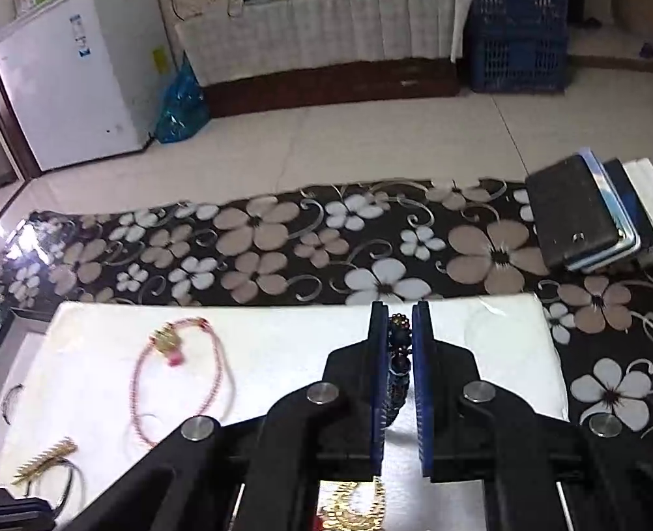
- how much farther is point (393, 33) compared to point (605, 351)
A rough figure will do. Say it as you would aloud.
- One thousand fifty-six millimetres
- Estimate how far from the lens point (281, 156) is. A rough figure will do. Say it as you would aloud.
- One thousand three hundred eighty-three millimetres
- How far does point (91, 250) lie from the point of view of this shot? A rough figure will do. Say it as you would aloud.
- Four hundred seventy-seven millimetres
- Check which of point (606, 193) and point (90, 413) is farther from the camera.
- Point (606, 193)
- Does the gap between the lens and point (133, 469) exceed 90 millimetres? Reply YES or NO.
- NO
- I want to know how far point (393, 33) is from point (606, 193). A rough figure will do. Say it as you would aloud.
- One thousand two hundred eighty-two millimetres
